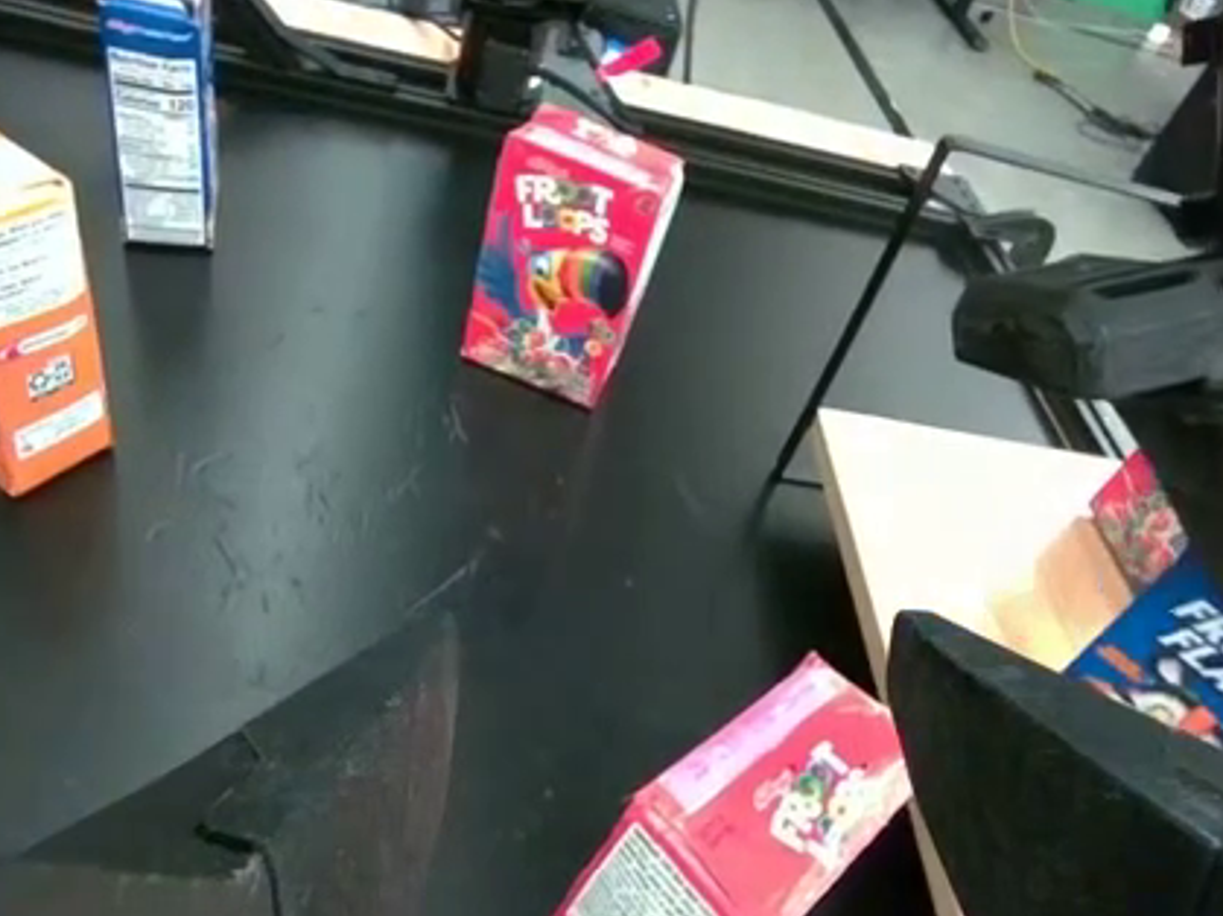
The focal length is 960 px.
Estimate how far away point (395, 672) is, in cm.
8.8
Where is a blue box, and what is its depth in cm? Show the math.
Position in the image: (156, 86)
Edges: (112, 117), (214, 113)
Span in pixels = sqrt((214 - 112)**2 + (117 - 113)**2) = 102 px
True span ~ 4.4 cm
Distance = focal length * true span / span in pixels = 960 * 4.4 / 102 = 41.4 cm
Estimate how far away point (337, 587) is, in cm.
36.7
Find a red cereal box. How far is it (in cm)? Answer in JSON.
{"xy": [751, 824], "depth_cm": 20.4}
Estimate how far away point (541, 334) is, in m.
0.457
